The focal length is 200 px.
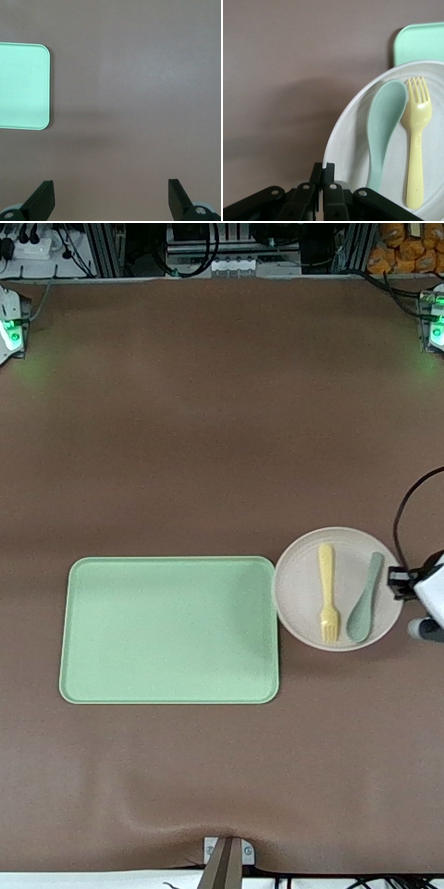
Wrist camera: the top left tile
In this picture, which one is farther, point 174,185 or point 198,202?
point 198,202

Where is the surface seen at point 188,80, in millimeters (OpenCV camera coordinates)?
(244, -93, 590)

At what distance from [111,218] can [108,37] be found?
1.958 ft

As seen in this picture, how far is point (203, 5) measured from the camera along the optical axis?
0.56m

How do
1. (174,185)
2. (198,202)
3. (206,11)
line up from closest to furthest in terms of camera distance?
(174,185)
(206,11)
(198,202)

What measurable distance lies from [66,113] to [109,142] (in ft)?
0.54

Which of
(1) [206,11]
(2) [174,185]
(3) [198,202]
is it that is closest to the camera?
(2) [174,185]

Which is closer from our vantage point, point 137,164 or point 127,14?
point 127,14

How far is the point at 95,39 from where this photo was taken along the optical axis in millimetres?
598

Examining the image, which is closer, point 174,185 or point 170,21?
point 174,185

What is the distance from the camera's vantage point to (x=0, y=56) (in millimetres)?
623

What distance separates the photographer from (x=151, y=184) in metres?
0.64

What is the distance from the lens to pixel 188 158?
0.62 metres

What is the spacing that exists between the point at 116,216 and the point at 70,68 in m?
0.52

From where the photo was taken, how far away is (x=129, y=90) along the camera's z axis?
0.61m

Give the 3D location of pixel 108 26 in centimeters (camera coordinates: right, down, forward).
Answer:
(-0.5, -25.5, 59.0)

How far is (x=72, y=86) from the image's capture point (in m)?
0.62

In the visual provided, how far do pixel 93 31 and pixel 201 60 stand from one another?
34.4 centimetres

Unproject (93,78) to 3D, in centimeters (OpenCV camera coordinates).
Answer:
(-5.3, -9.8, 61.2)

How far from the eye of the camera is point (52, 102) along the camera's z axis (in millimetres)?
631

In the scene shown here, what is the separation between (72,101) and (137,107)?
8.16 inches

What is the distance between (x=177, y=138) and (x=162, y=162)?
94 mm

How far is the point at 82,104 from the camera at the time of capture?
24.57 inches
